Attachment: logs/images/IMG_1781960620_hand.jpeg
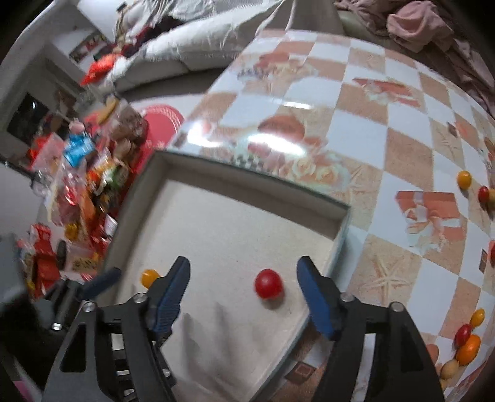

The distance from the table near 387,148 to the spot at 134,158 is 65.7 centimeters.
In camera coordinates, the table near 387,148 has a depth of 14.7 centimeters.
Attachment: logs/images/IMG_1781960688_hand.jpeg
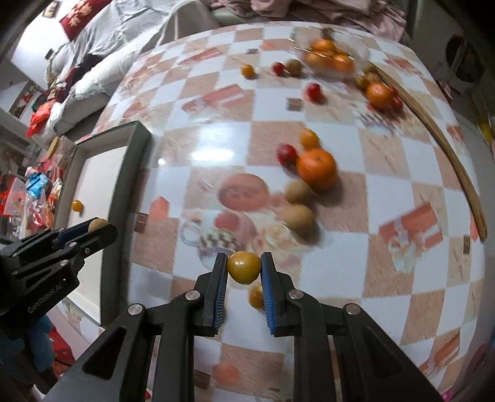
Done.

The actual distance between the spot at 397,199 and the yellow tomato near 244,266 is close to 17.7 centimeters.
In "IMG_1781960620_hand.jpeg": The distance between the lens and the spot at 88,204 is 41.0 centimeters.
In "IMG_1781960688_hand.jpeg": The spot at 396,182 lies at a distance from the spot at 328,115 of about 11.4 centimeters.
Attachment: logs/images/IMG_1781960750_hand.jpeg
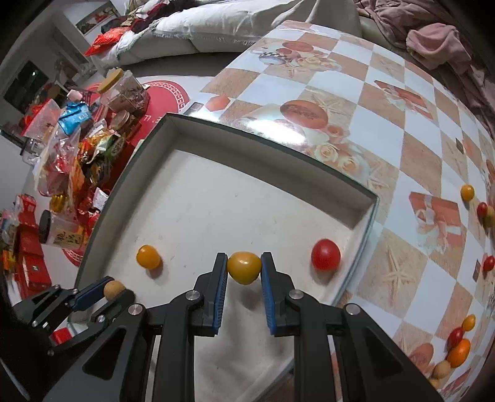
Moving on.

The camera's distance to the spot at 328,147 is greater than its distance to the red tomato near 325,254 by 4.1 centimeters.
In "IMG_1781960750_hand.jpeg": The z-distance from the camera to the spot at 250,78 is 20.8 centimeters.
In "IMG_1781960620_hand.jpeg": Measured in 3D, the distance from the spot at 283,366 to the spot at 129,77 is 211.4 centimeters.
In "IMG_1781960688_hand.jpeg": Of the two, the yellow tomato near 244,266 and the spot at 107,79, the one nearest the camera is the yellow tomato near 244,266.
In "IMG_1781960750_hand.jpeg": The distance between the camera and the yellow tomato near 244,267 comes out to 10.9 centimeters.
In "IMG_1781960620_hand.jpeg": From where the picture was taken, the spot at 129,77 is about 122.9 centimeters away.
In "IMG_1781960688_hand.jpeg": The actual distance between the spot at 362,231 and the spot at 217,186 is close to 15.8 centimeters.
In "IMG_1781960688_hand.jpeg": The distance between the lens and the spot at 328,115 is 19.6 centimeters.
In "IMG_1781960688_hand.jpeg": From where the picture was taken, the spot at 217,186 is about 20.3 centimeters away.
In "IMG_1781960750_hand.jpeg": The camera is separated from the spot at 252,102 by 19.3 centimeters.
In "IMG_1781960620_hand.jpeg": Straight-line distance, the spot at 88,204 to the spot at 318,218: 56.8 centimeters.
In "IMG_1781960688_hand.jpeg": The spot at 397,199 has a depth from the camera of 15.4 centimeters.
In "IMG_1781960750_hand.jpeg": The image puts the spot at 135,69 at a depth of 139.6 centimeters.
